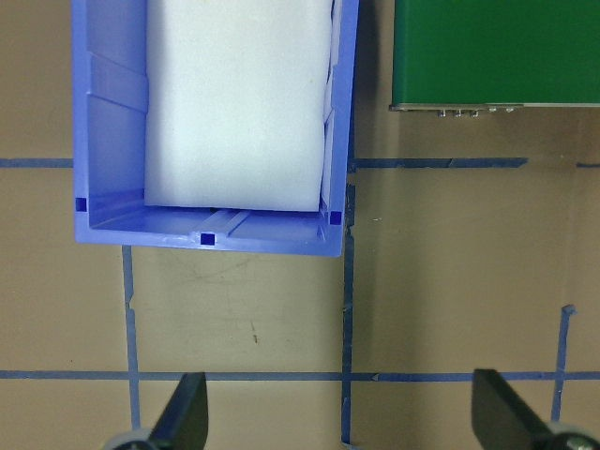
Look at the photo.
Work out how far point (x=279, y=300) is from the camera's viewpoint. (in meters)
0.479
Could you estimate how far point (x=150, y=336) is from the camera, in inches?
19.2
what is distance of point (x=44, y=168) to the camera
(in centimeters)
46.1
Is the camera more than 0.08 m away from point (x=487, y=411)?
Yep.
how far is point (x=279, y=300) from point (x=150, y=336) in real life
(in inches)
6.0
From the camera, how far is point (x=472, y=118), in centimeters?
44.5
